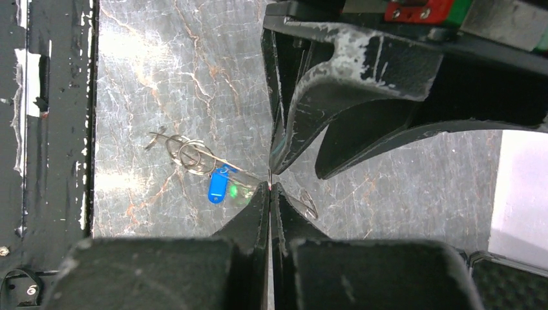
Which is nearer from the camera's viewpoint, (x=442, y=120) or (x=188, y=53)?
(x=442, y=120)

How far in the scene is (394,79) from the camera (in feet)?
0.20

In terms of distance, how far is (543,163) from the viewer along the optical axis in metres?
0.51

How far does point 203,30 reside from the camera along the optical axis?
36.2 centimetres

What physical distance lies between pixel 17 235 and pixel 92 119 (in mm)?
155

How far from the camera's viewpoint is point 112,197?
0.34 metres

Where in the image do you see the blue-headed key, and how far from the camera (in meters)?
(218, 187), 0.379 meters

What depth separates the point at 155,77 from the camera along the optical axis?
34.9 centimetres

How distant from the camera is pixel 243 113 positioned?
38.7 centimetres

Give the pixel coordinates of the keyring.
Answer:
(190, 155)

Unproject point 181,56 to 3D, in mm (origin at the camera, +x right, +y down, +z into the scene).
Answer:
(-116, -127, 356)

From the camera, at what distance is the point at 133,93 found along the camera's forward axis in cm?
34.3

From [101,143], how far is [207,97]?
141mm

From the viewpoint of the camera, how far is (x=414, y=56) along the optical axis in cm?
5.9

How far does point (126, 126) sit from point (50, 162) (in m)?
0.09

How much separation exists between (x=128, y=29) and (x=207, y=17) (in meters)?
0.10

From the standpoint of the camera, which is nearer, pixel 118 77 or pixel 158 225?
pixel 118 77

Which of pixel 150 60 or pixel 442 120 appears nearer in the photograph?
pixel 442 120

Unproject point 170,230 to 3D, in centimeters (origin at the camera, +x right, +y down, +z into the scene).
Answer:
(-13.5, 10.0, 37.1)
